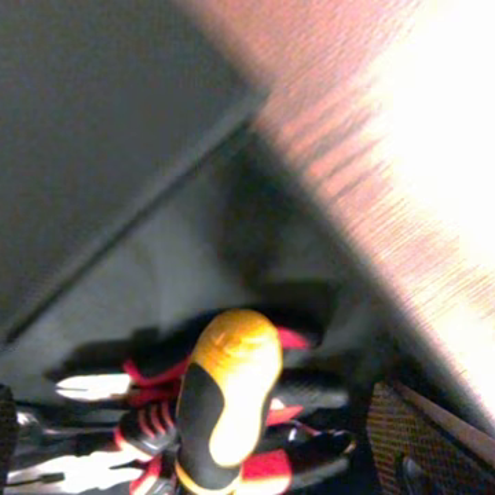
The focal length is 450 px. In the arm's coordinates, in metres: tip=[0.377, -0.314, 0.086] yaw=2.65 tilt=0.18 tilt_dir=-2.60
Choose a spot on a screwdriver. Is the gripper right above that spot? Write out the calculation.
Screwdriver: pixel (233, 370)
Going straight down, the gripper lands at: (174, 267)
Gap right in the image ≈ 0.014 m
Gap up in the image ≈ -0.012 m
Image right, in the arm's axes = (cos(yaw), sin(yaw)) = (cos(2.65), sin(2.65)) = (-0.882, 0.472)
Image up, in the arm's axes = (-sin(yaw), cos(yaw)) = (-0.472, -0.882)
Move = gap right × image right + gap up × image up = 0.014 × (-0.882, 0.472) + (-0.012) × (-0.472, -0.882) = (-0.007, 0.017) m
New position = tip + move = (0.377, -0.314) + (-0.007, 0.017) = (0.370, -0.297) m
Length of the move = √((-0.007)² + 0.017²) = 0.018 m
Lined up (within 0.02 m)? 0.018 < 0.02, so yes
